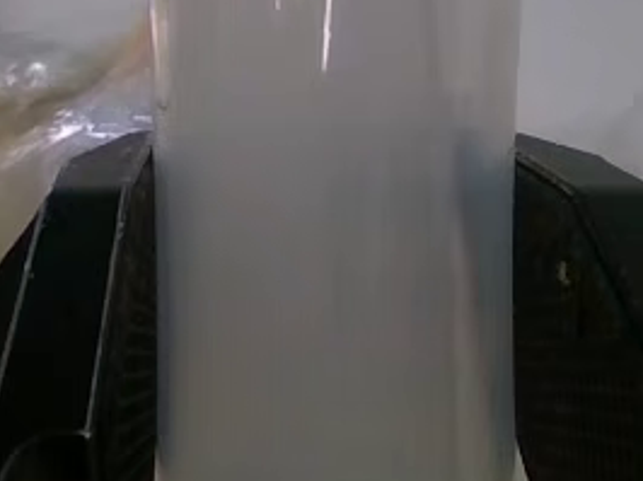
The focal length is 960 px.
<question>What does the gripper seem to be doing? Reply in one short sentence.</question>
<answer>It seems to be holding a cloudy, see-through cylinder between its two black jaws.</answer>
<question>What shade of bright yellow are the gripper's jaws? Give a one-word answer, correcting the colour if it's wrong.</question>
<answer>Black</answer>
<question>Between point (400,141) and the spot seen at (337,228), how far is it? (Unit: centimeters)</question>
<answer>0.9</answer>
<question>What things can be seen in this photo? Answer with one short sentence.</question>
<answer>There is a cloudy, translucent cylinder, two black gripper jaws, and some shiny clear plastic at the left.</answer>
<question>What distance is the spot seen at (337,228) from the camera at? (Unit: centimeters)</question>
<answer>8.3</answer>
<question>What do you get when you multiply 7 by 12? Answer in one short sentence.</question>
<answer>Multiplying 7 by 12 gives 84.</answer>
